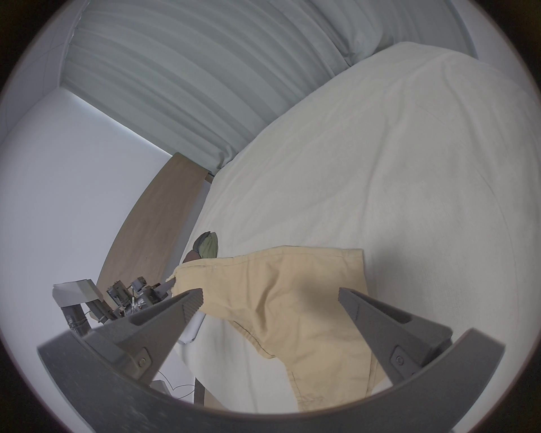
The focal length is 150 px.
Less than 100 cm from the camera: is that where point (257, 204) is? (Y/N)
Y
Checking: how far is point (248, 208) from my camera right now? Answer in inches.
Looks like 21.3 in.
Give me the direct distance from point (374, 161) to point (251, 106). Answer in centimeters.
They're about 104.3 cm apart.
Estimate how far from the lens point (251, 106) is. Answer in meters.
0.925 m.
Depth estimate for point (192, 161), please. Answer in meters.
Its depth is about 1.294 m.
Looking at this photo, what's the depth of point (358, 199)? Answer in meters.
Maybe 0.235 m.
